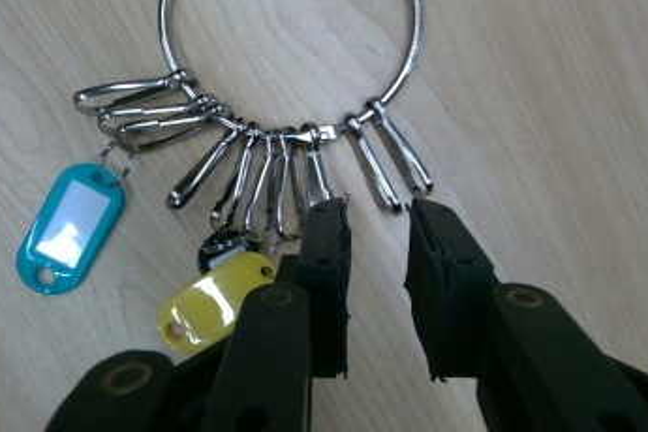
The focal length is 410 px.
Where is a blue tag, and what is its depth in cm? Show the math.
Location: (72, 228)
Edge pixels: (35, 291), (104, 167)
Size in pixels = √((104 - 35)² + (291 - 167)²) = 142 px
Physical size ≈ 4.7 cm
Distance from the camera = focal length · physical size / size in pixels = 410 · 4.7 / 142 = 13.6 cm
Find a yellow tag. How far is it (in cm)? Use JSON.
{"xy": [213, 301], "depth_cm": 13.7}
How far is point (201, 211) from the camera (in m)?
0.141
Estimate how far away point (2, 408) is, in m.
0.138
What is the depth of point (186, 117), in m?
0.135
